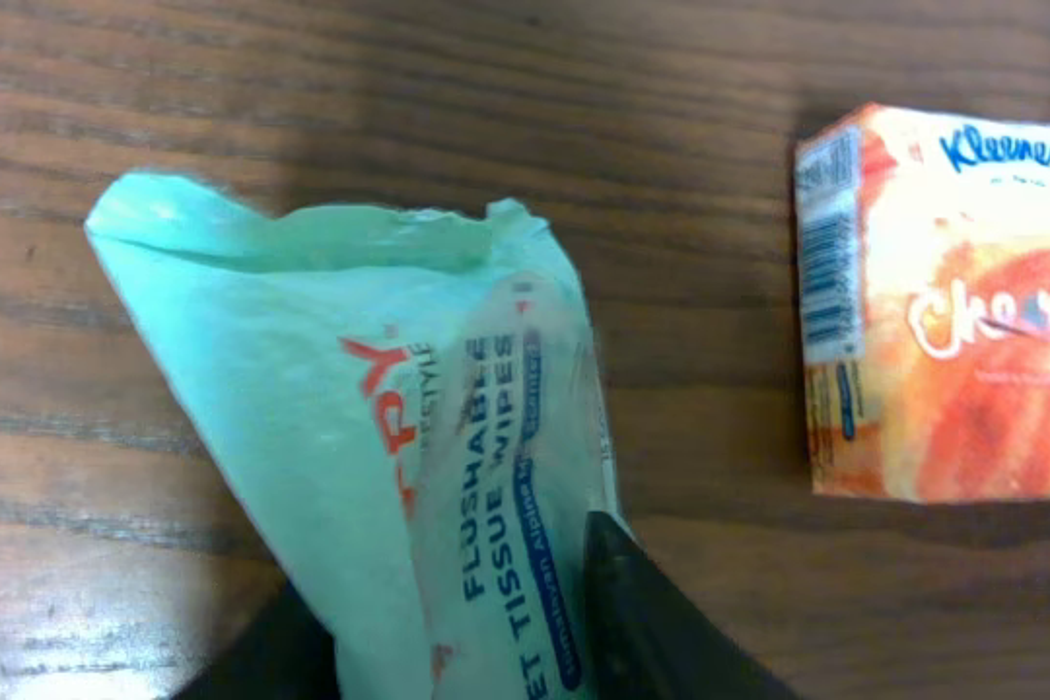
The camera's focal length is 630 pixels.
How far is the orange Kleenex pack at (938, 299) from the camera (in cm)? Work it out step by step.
Real span ~ 7.0 cm
Endpoints: (938, 113), (938, 502)
Span in pixels = 502 - 113 = 389 px
Depth = focal length * real span / span in pixels = 630 * 7.0 / 389 = 11.3 cm
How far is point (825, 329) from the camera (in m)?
0.124
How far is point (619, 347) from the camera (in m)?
0.126
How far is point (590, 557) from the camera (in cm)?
8.7
